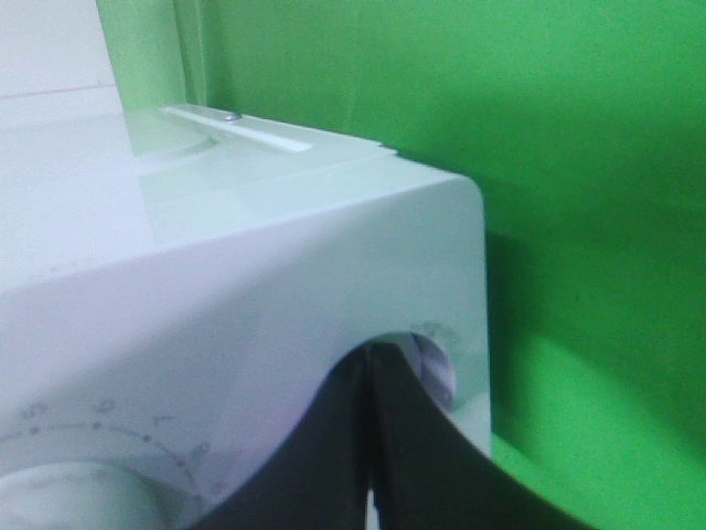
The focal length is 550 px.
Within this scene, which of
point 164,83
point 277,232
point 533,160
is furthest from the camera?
point 164,83

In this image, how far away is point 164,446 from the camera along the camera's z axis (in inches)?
3.58

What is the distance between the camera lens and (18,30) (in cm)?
64.9

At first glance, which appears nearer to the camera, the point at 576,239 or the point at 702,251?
the point at 702,251

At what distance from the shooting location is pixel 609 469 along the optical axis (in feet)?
0.369

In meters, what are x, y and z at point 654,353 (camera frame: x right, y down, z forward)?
(0.053, 0.019, 0.099)

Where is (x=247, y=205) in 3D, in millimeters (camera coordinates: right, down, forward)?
(-20, -7, 104)

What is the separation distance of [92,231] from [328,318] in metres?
0.044

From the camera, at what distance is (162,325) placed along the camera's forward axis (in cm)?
8.7

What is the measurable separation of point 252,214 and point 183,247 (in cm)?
1.6

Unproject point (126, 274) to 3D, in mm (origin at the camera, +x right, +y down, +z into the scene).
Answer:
(-34, 4, 83)

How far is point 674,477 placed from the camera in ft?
0.326

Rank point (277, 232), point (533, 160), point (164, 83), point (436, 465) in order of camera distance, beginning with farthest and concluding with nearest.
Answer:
1. point (164, 83)
2. point (533, 160)
3. point (277, 232)
4. point (436, 465)

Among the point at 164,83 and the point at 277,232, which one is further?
the point at 164,83

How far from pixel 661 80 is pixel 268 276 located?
71mm

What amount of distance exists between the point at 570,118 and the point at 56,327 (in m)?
0.094

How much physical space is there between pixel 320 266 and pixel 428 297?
1.01 inches

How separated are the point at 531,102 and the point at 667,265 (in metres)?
0.041

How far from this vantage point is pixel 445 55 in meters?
0.130

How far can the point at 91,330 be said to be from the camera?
82 millimetres

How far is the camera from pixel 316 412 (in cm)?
8.9

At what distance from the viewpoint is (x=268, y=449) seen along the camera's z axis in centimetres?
10.0
